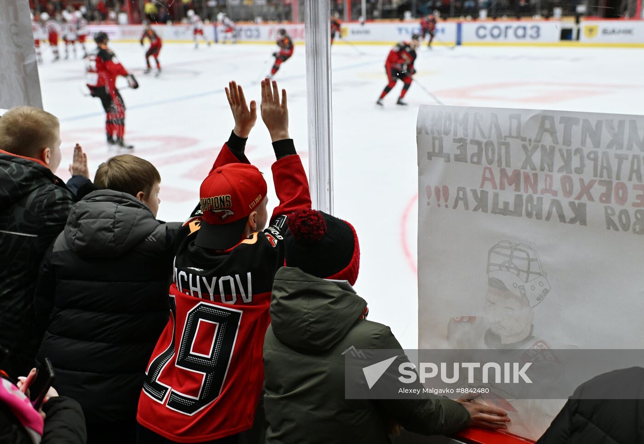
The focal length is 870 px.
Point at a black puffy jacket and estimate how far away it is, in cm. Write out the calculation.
Location: (105, 302)
Endpoints: (91, 422), (118, 192)
Apparent size = √((118 - 91)² + (422 - 192)²) = 232 px
True size ≈ 67.6 cm
Depth = focal length × true size / apparent size = 870 × 67.6 / 232 = 253.5 cm
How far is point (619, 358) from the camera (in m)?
2.262
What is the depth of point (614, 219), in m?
2.194
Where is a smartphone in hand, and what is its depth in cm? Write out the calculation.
Location: (40, 384)
Endpoints: (33, 407), (48, 358)
Apparent size = √((48 - 33)² + (407 - 358)²) = 51 px
True size ≈ 11.9 cm
Depth = focal length × true size / apparent size = 870 × 11.9 / 51 = 203.0 cm
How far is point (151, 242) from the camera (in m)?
2.536
